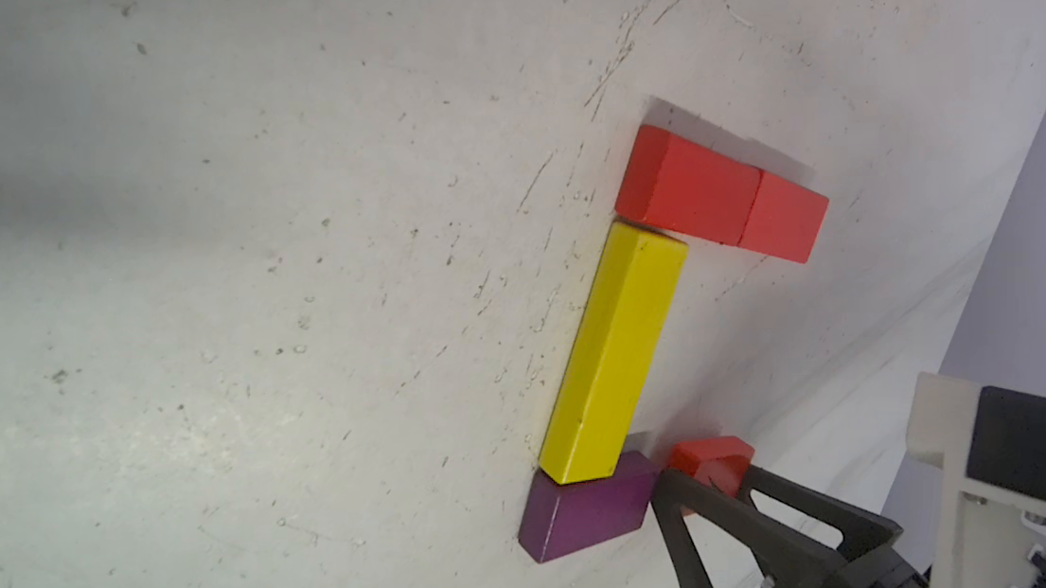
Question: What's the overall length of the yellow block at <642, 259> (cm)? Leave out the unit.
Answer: 8.9

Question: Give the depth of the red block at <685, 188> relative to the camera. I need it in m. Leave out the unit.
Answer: 0.216

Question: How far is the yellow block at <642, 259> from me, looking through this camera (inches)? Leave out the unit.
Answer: 8.5

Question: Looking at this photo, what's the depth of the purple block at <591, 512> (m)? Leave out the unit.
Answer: 0.245

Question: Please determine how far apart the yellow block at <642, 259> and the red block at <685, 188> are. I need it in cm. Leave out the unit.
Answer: 2.7

